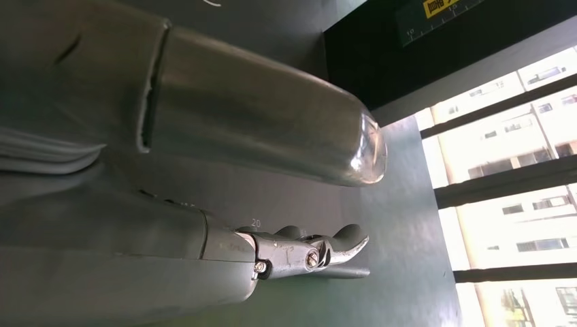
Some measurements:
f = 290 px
Query: Compute the depth of point (x=466, y=43) in camera coordinates. Measure in mm. No need to be exact. Spell it out.
Result: Two hundred eleven millimetres
Query: what is distance of point (x=502, y=33) to the camera
Measure in mm. No need to be exact. Spell it out.
Result: One hundred ninety-six millimetres
Query: Find the distance between point (x=507, y=35) and the camera. Measure in mm. No need to be exact. Spell it out.
Result: One hundred ninety-four millimetres
Query: Where along the depth axis is point (x=556, y=28), counting from the camera (mm)? No need to be exact. Spell it out.
Result: One hundred seventy-nine millimetres
Query: Point (x=416, y=66) is how far from the camera (mm)? No need to be exact. Spell it out.
Result: Two hundred thirty-three millimetres
Query: Measure how far point (x=556, y=28) and point (x=507, y=35) are from each other. Measure in mm. No need to be exact. Spell it out.
Result: Twenty-four millimetres
Query: How much distance separates the camera from point (x=536, y=48) (mm)? No need to be exact. Spell it out.
Result: One hundred ninety-one millimetres
